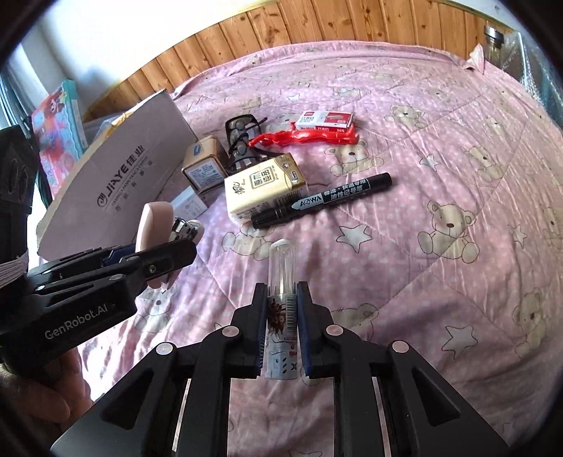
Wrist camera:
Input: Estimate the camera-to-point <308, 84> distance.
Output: ~36.3 centimeters
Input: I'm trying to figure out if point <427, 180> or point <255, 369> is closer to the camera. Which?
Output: Point <255, 369>
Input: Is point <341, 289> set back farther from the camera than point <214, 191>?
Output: No
